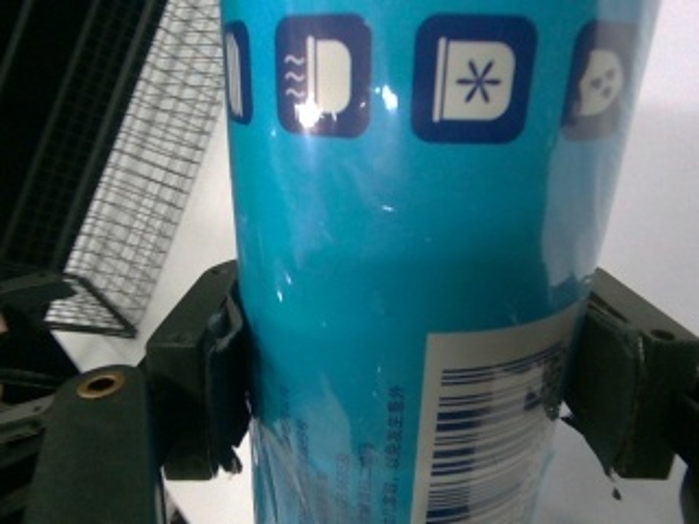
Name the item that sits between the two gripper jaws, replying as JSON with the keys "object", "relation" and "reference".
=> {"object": "blue plastic-wrapped roll", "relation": "between", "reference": "two black gripper jaws"}
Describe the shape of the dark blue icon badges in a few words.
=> Squares with rounded corners
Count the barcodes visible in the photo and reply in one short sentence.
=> There is one barcode visible.
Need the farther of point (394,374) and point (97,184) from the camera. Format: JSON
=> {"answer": "point (97,184)"}
